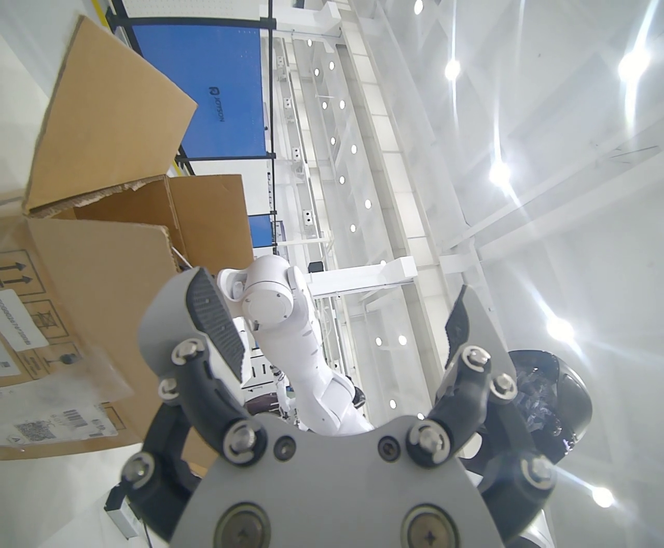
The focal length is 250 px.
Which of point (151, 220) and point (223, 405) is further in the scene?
point (151, 220)

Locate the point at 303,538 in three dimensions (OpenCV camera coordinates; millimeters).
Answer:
(-7, 53, 47)

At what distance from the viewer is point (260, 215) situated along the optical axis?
13.819ft

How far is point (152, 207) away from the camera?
424 mm

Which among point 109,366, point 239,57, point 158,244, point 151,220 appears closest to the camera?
point 158,244

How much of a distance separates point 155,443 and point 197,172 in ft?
12.26

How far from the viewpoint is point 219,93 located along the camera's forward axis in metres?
2.19

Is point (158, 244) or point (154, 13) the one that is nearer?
point (158, 244)

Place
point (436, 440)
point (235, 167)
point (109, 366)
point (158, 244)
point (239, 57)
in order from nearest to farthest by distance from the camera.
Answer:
point (436, 440) < point (158, 244) < point (109, 366) < point (239, 57) < point (235, 167)

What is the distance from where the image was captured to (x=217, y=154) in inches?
113.08

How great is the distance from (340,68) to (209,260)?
8.38 metres

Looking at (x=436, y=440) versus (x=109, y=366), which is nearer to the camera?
(x=436, y=440)

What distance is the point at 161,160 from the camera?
0.34m

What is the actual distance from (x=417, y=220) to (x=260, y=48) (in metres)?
4.35

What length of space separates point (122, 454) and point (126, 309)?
1.533 feet

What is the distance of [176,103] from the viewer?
0.29 m

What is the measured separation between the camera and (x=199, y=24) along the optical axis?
5.497 feet

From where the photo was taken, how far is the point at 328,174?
7.46 metres

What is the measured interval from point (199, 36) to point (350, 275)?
407.7 centimetres

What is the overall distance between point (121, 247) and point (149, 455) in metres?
0.14

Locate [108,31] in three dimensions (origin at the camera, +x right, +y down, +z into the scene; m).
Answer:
(-0.147, -0.154, 0.137)

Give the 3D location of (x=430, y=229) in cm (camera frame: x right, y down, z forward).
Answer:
(197.8, -96.4, 538.6)

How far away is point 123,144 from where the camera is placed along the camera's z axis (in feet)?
0.74
